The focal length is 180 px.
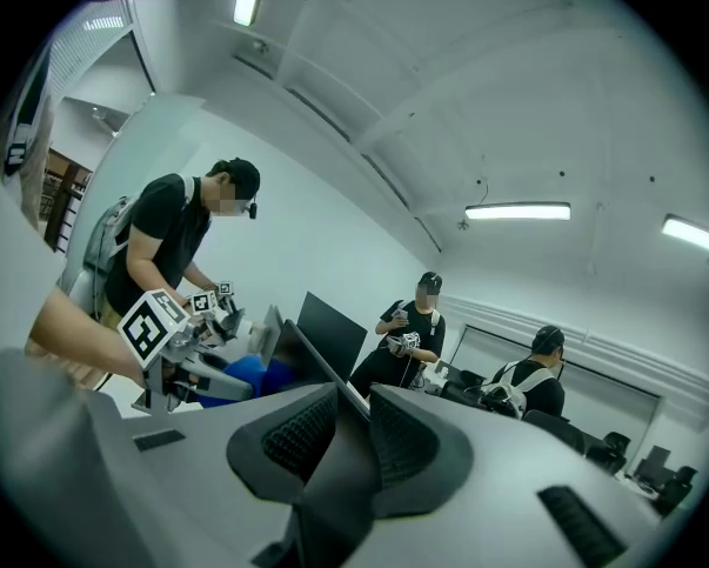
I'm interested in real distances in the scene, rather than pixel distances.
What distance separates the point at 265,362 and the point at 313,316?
36.9cm

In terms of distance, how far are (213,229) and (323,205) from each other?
1311mm

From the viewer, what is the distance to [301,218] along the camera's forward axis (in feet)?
6.585

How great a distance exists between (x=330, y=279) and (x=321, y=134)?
2.068m

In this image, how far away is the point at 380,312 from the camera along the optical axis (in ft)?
9.297

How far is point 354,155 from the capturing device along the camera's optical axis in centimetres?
235.1

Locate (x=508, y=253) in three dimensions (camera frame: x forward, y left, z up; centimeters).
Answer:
(254.5, -271.1, 57.3)

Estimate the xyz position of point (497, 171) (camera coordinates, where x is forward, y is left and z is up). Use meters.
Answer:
(1.657, -1.776, 1.432)

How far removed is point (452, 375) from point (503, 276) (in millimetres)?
1903

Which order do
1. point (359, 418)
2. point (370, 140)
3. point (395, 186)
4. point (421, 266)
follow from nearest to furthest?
point (359, 418) < point (370, 140) < point (395, 186) < point (421, 266)

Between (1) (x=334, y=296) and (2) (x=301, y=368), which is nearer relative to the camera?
(2) (x=301, y=368)

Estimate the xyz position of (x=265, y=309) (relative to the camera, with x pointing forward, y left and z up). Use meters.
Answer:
(1.859, 1.006, -0.284)

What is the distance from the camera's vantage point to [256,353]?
941 millimetres

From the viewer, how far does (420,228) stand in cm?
332.1

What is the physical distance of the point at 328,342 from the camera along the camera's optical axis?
705mm

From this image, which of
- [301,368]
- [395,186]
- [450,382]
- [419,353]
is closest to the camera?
[301,368]

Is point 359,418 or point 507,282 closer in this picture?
point 359,418

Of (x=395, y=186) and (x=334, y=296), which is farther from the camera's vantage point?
(x=395, y=186)

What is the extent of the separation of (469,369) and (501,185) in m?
2.975

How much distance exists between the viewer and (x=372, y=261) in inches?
104.39

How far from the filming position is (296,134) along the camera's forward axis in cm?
189.6

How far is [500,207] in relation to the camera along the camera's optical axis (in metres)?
1.541

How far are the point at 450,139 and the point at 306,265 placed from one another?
2.363 m
